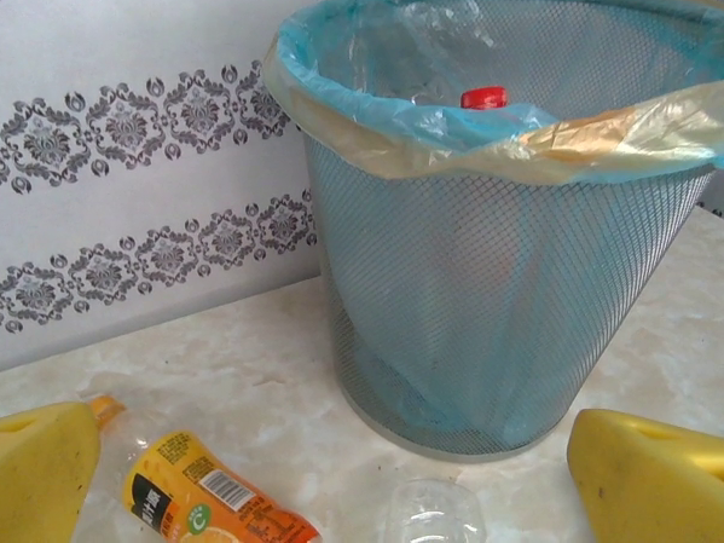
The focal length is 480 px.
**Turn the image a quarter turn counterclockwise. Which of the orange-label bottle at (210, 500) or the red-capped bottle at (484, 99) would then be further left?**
the red-capped bottle

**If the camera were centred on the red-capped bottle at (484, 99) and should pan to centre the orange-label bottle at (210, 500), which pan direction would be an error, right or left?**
right

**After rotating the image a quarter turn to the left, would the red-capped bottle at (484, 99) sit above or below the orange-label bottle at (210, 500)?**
above

